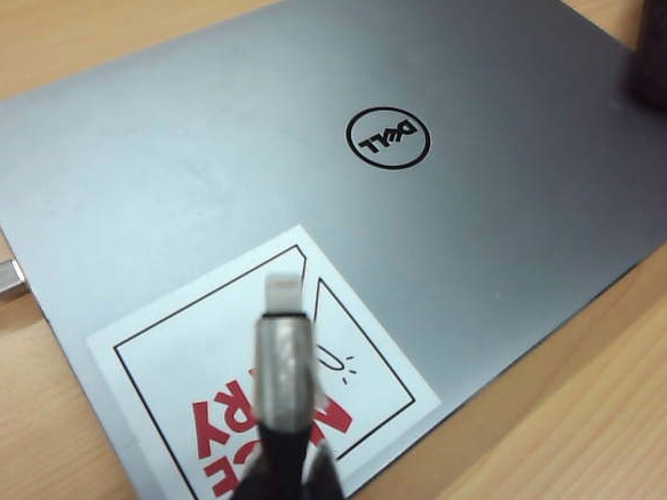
**is the surface at (x=74, y=235) more distant from the lens than the surface at (x=378, y=152)
Return JSON.**
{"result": false}

**Give me the depth of the surface at (x=48, y=145). (Unit: centimeters) Return JSON.**
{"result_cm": 23.1}

**Report the depth difference of the surface at (x=94, y=8) with respect to the surface at (x=585, y=168). (Unit: centimeters) Return JSON.**
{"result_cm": 7.2}

